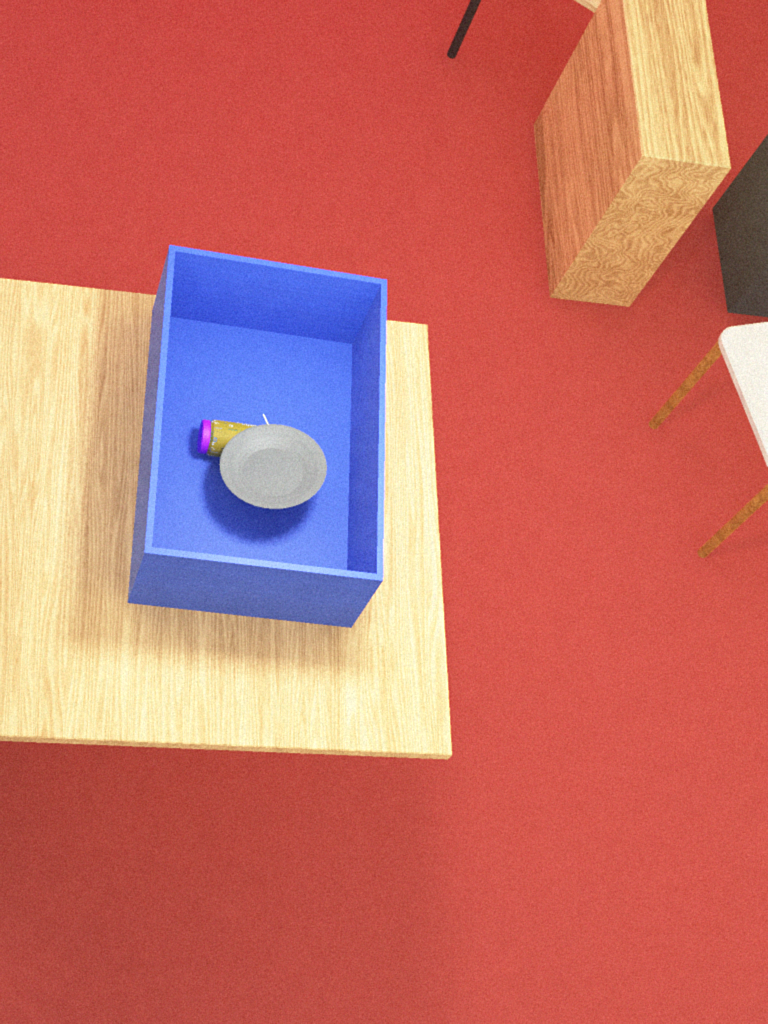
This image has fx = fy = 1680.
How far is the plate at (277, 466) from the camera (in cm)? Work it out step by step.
Real size ≈ 18.8 cm
Edges: (220, 466), (326, 466)
Apparent size = 326 − 220 = 106 px
Distance = focal length × real size ÷ apparent size = 1680 × 18.8 ÷ 106 = 298.0 cm
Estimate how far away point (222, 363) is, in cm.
315.6
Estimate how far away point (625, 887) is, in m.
3.904
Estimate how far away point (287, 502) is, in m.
2.946
